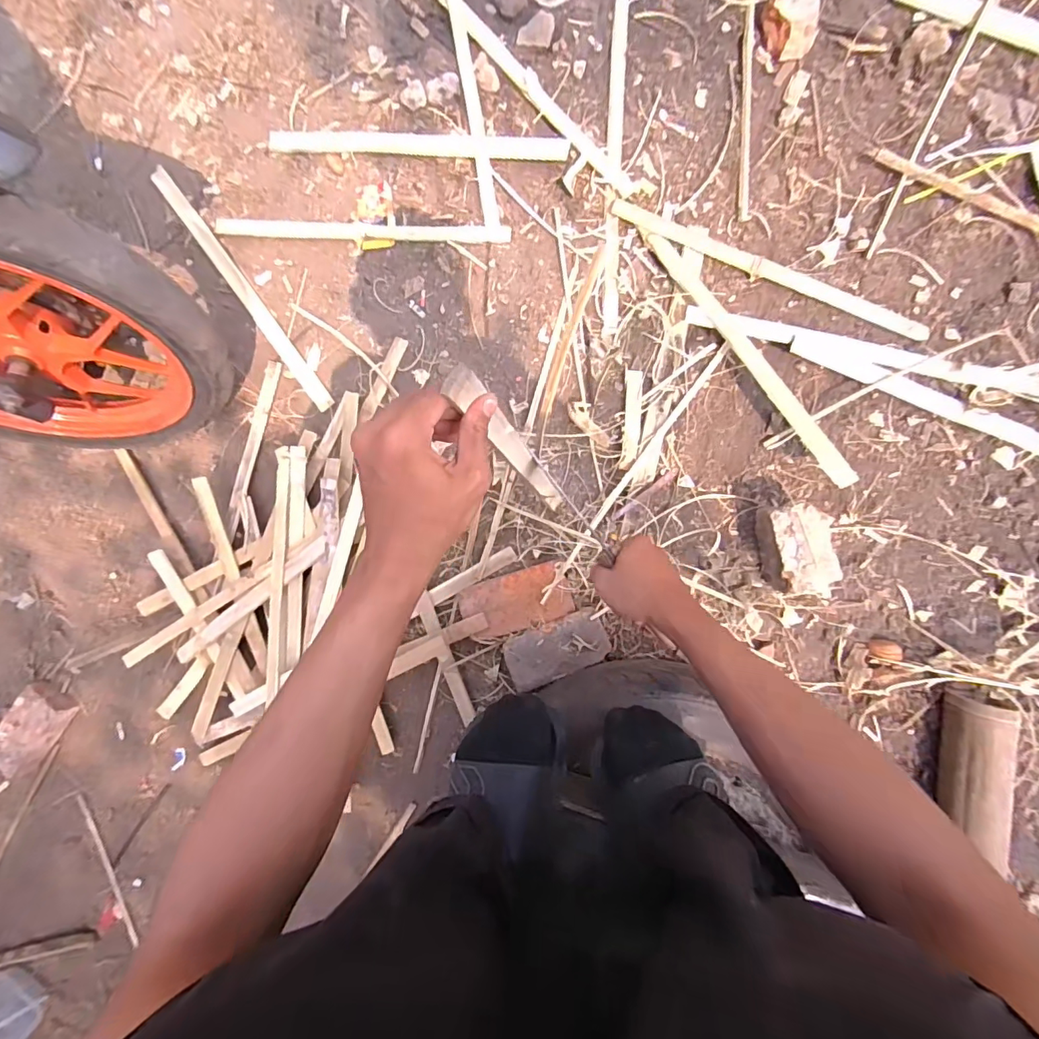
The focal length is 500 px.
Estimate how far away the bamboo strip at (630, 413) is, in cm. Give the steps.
Endpoints: (634, 369), (628, 467)
True span: about 15.4 cm
Apparent span = sqrt((634 - 628)^2 + (467 - 369)^2) = 98 px
Distance = focal length * true span / apparent span = 500 * 15.4 / 98 = 78.6 cm
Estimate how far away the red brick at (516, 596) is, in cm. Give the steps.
Endpoints: (460, 614), (567, 582)
True span: about 17.6 cm
Apparent span = sqrt((567 - 460)^2 + (614 - 582)^2) = 112 px
Distance = focal length * true span / apparent span = 500 * 17.6 / 112 = 78.6 cm
